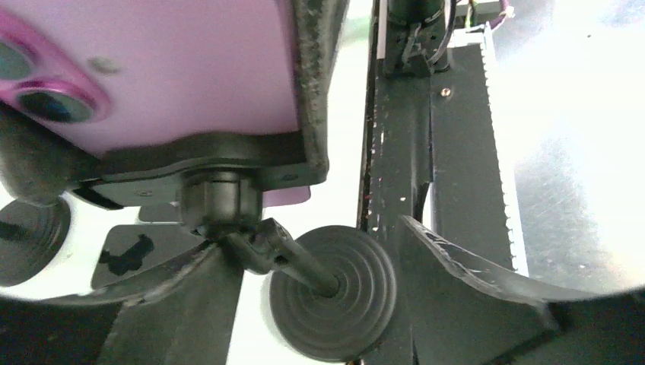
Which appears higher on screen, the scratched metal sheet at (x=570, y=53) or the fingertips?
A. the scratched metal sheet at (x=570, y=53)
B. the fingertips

A.

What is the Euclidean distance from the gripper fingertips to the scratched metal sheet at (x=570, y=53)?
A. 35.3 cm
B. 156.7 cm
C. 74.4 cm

A.

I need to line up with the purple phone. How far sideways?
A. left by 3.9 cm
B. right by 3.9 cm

A.

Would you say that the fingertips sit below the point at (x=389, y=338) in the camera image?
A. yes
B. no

B.

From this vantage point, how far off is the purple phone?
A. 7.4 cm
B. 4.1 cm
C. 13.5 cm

A.

